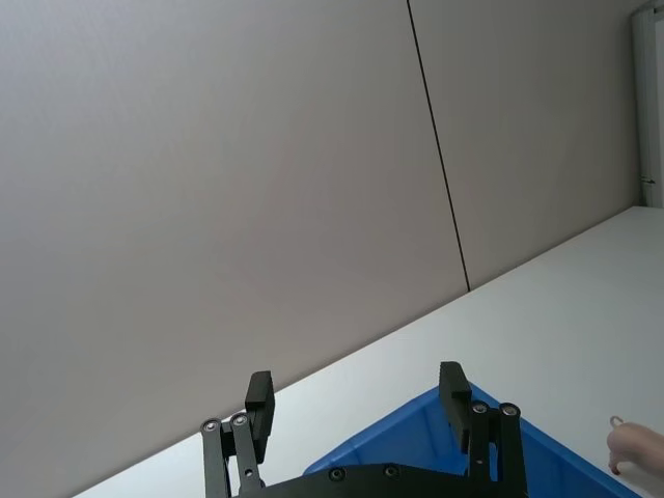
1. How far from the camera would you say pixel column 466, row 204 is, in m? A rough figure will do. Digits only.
0.67
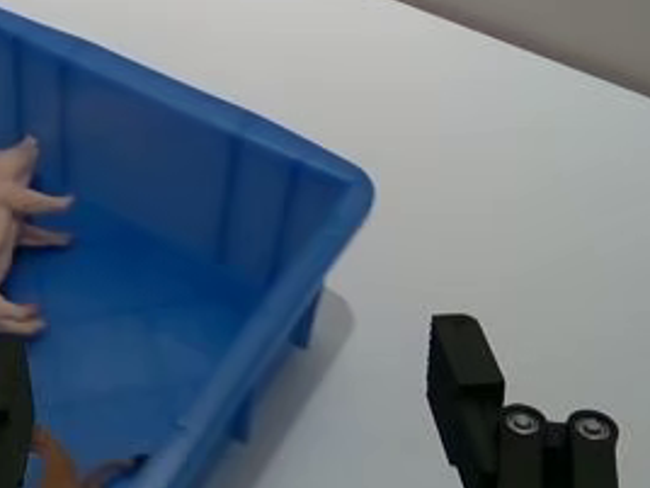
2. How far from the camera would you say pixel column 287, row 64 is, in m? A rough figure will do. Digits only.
0.49
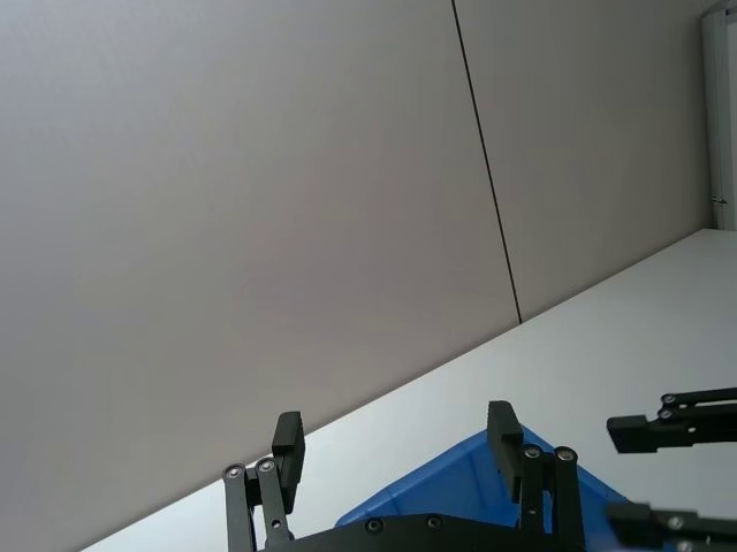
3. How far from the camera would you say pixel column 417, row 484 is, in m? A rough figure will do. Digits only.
0.36
